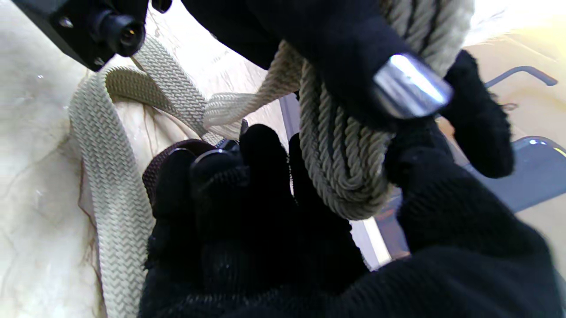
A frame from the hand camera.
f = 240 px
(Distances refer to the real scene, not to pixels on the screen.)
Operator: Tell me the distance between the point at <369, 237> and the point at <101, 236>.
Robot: Approx. 14.7 in
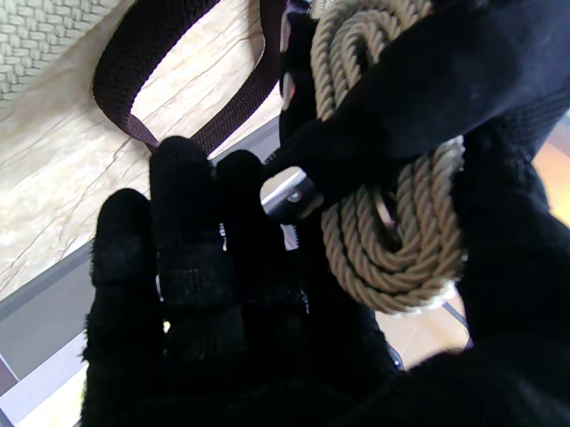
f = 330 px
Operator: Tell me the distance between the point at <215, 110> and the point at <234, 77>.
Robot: Approx. 1.8 in
